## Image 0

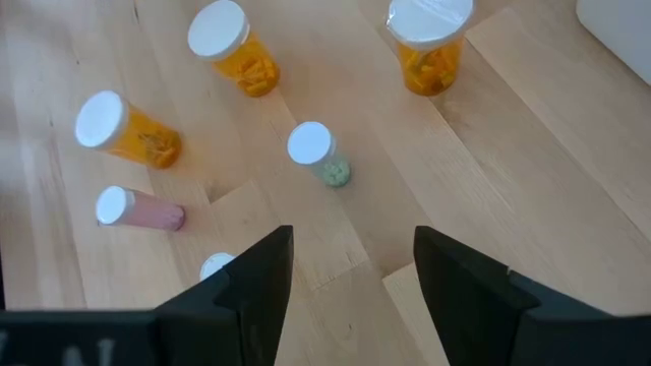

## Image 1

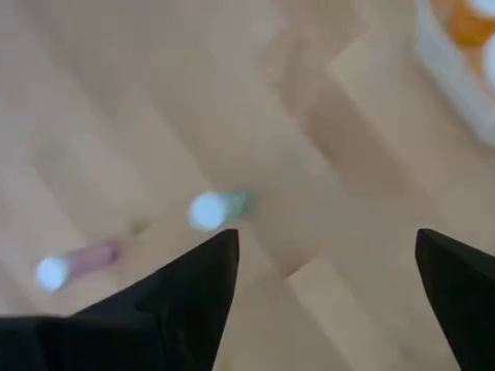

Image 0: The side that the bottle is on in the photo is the left.
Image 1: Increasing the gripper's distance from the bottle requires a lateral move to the left.
